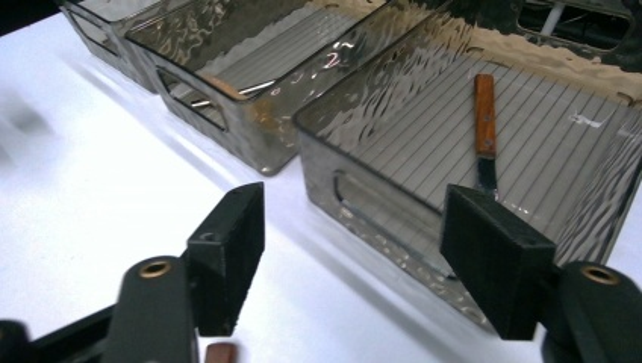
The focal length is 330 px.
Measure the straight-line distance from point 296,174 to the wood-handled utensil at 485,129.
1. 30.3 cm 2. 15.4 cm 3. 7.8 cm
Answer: 2
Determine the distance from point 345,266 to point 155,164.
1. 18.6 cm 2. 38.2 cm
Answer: 1
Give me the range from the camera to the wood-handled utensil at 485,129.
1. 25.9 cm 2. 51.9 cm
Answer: 1
